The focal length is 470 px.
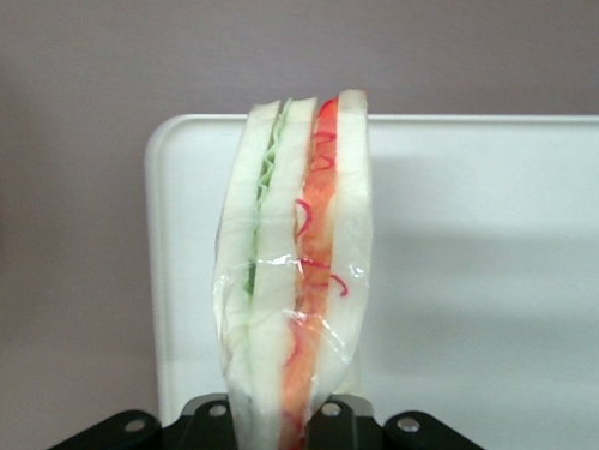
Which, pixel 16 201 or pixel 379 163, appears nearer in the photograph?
pixel 379 163

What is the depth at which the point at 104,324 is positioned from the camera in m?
0.37

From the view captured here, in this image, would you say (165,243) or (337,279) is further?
(165,243)

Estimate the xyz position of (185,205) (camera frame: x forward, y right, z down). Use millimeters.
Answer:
(345, -83, -14)

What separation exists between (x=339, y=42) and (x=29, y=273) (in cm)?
29.3

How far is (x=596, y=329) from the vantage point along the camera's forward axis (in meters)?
0.32

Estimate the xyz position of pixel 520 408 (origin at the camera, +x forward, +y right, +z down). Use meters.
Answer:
(0.333, 0.163, 0.135)

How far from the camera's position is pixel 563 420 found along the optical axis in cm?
33.0

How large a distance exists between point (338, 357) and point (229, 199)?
63mm

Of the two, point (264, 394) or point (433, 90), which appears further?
point (433, 90)

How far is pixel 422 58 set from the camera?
1.006 feet

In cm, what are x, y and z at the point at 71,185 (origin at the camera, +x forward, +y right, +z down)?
(35.6, -17.1, -3.0)

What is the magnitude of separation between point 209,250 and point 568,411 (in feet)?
0.95

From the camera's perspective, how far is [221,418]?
0.12 m

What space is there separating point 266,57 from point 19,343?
299 millimetres

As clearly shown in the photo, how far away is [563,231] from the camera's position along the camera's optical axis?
310 mm

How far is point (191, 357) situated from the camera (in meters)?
0.36

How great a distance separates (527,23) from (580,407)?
27.2cm

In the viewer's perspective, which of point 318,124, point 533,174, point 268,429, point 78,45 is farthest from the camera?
point 78,45

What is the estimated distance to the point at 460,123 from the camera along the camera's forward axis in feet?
1.01

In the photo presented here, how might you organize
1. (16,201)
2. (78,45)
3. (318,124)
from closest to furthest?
1. (318,124)
2. (78,45)
3. (16,201)

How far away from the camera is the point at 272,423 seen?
0.12m

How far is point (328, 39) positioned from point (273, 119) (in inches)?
6.32
